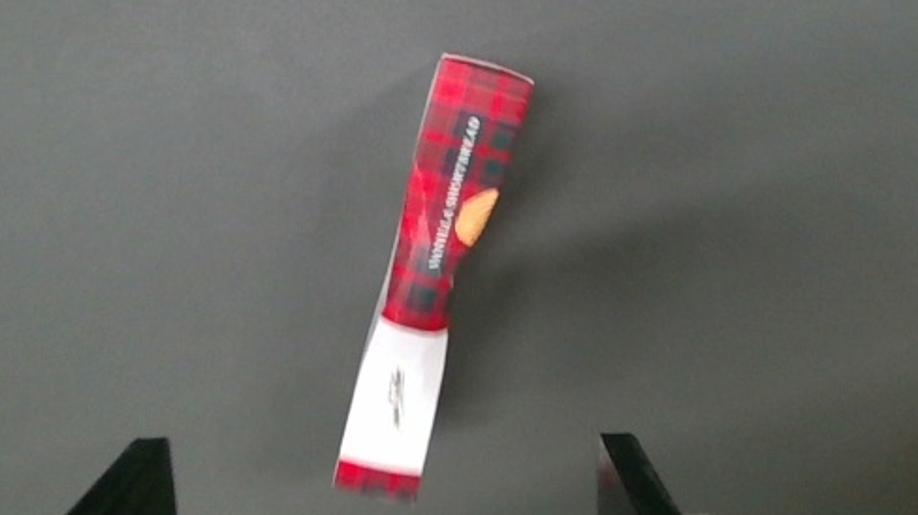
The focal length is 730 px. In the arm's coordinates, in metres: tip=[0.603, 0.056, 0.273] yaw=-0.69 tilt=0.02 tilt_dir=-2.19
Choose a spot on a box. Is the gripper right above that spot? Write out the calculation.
Box: at (433, 273)
Going straight down, the gripper lands at: (404, 255)
Offset right in the picture ≈ 0.014 m
Offset up in the picture ≈ -0.007 m
Picture right, in the arm's axes = (cos(yaw), sin(yaw)) = (cos(-0.69), sin(-0.69)) = (0.771, -0.637)
Picture up, in the arm's axes = (-sin(yaw), cos(yaw)) = (0.637, 0.771)
Move = offset right × picture right + offset up × picture up = 0.014 × (0.771, -0.637) + (-0.007) × (0.637, 0.771) = (0.006, -0.014) m
New position = tip + move = (0.603, 0.056) + (0.006, -0.014) = (0.609, 0.042) m
Length of the move = √(0.006² + (-0.014)²) = 0.015 m
Lined up (within 0.02 m)? 0.015 < 0.02, so yes
